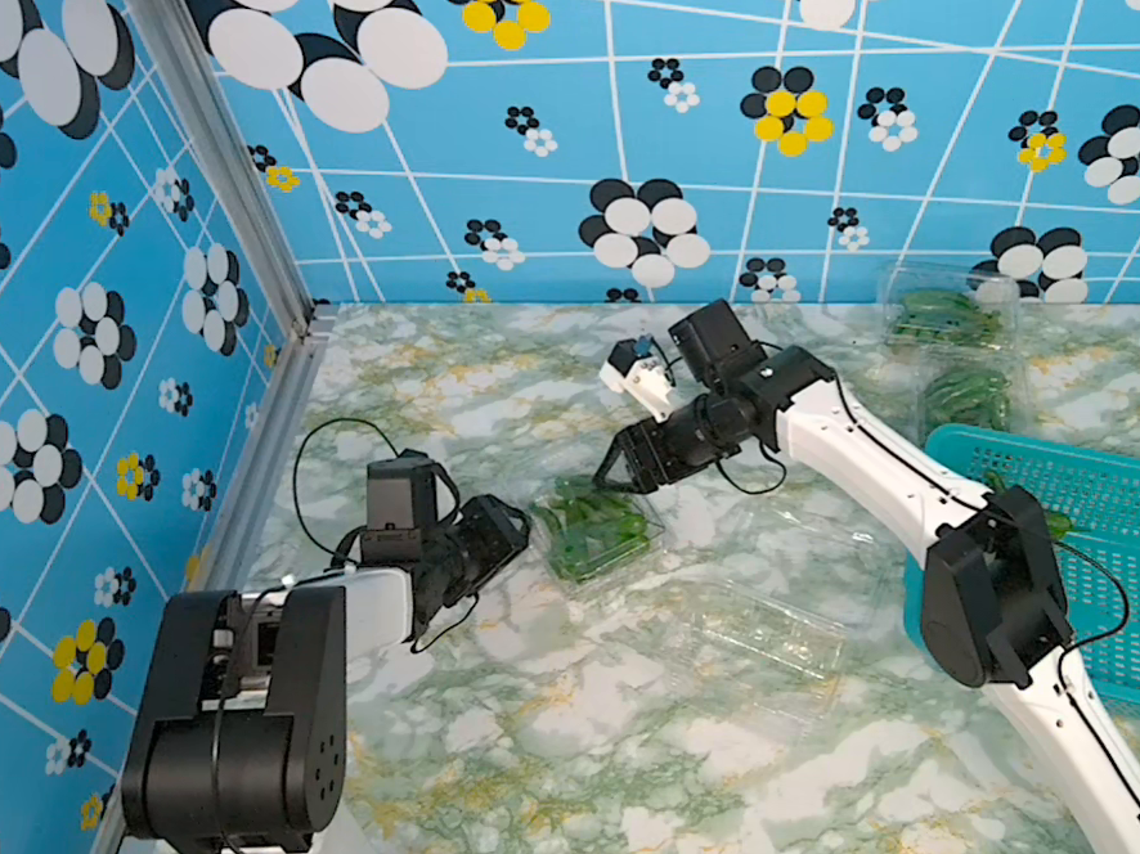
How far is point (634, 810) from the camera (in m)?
0.843
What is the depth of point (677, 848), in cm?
82.3
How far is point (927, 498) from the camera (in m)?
0.679
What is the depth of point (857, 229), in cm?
117.5
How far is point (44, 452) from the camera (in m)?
0.801
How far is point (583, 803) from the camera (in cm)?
84.6
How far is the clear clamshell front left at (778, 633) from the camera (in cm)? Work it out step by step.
Edge pixels: (707, 599), (849, 667)
Real span ≈ 15.8 cm
Span in pixels = √((849 − 707)² + (667 − 599)²) = 157 px
Focal length ≈ 950 px
Depth = focal length × real span ÷ span in pixels = 950 × 15.8 ÷ 157 = 95.6 cm
